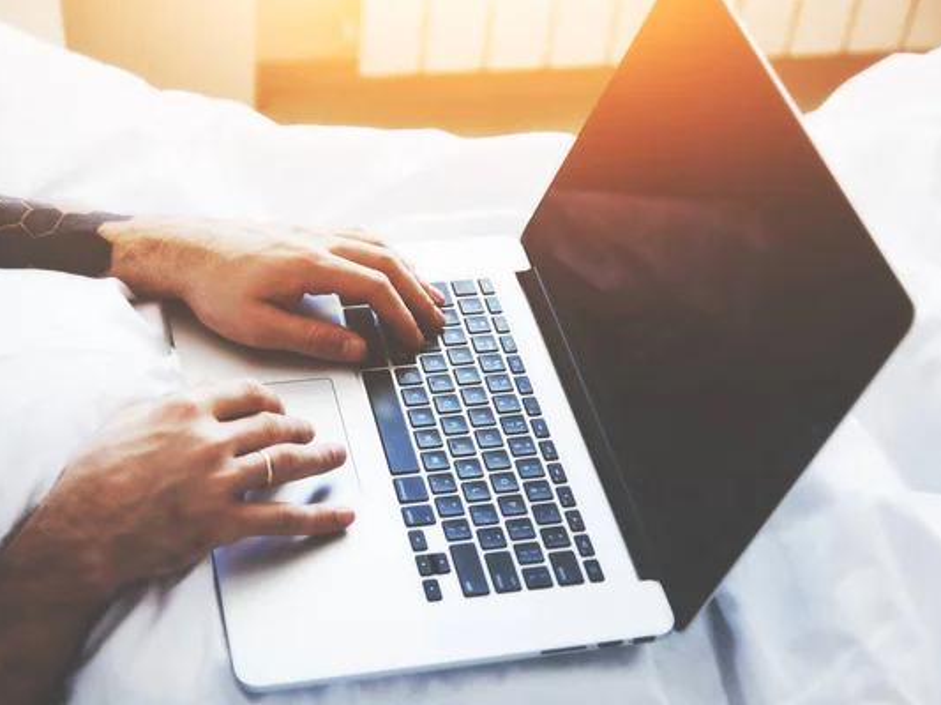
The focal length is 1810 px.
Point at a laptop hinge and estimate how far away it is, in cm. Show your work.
Pixel: (590, 424)
Edge pixels: (530, 269), (650, 576)
Apparent size = √((650 − 530)² + (576 − 269)²) = 330 px
Physical size ≈ 21.5 cm
Depth = focal length × physical size / apparent size = 1810 × 21.5 / 330 = 117.9 cm
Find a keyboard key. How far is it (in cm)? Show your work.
Pixel: (391, 423)
Edge pixels: (375, 371), (406, 472)
Apparent size = √((406 − 375)² + (472 − 371)²) = 106 px
Physical size ≈ 6.8 cm
Depth = focal length × physical size / apparent size = 1810 × 6.8 / 106 = 116.1 cm
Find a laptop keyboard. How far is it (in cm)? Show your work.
Pixel: (472, 453)
Edge pixels: (436, 283), (525, 587)
Apparent size = √((525 − 436)² + (587 − 283)²) = 317 px
Physical size ≈ 20.2 cm
Depth = focal length × physical size / apparent size = 1810 × 20.2 / 317 = 115.3 cm
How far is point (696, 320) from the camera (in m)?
1.12
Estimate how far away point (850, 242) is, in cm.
100.4
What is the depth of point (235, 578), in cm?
105.4
